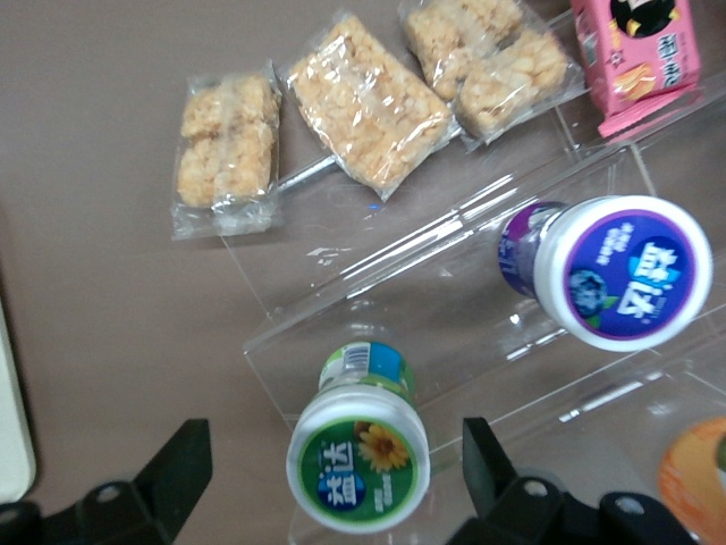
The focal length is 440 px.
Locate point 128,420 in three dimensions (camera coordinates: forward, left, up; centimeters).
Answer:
(35.4, 19.5, -12.0)

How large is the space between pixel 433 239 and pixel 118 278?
24.5 cm

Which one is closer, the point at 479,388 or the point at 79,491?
the point at 479,388

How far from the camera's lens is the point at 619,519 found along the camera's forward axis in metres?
0.086

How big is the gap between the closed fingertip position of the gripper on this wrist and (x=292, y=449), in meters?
0.026

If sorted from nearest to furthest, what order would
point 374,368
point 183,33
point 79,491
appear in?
point 374,368 < point 183,33 < point 79,491

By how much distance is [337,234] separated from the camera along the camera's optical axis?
12.70 inches

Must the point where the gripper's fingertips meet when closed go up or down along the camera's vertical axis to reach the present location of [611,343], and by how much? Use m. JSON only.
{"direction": "up", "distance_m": 0.029}

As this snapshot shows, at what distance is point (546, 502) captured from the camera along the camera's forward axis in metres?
0.091

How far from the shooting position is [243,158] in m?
0.276

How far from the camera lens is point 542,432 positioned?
0.331m

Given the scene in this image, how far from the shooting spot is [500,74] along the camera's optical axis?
252 millimetres

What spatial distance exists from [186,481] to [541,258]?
137 mm

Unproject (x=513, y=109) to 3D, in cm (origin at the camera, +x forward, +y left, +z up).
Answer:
(25.2, -8.4, 9.5)

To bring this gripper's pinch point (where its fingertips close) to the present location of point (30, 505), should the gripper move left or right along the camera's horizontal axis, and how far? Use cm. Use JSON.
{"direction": "left", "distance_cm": 6.4}

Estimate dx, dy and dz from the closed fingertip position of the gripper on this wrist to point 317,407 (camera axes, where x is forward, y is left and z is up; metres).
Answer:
(0.014, 0.010, 0.001)

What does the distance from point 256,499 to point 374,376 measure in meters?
0.232

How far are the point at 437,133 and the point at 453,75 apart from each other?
0.042m

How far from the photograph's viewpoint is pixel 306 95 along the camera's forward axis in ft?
0.947

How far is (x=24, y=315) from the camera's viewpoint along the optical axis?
0.346 meters

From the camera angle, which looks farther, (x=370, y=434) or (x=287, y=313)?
(x=287, y=313)

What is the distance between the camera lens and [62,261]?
339 millimetres

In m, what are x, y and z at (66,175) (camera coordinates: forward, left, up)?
(0.330, 0.230, 0.075)

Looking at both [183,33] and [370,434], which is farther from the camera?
[183,33]

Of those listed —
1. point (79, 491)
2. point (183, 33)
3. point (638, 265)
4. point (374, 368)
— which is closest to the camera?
point (638, 265)

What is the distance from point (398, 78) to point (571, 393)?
256mm

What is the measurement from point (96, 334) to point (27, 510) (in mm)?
291
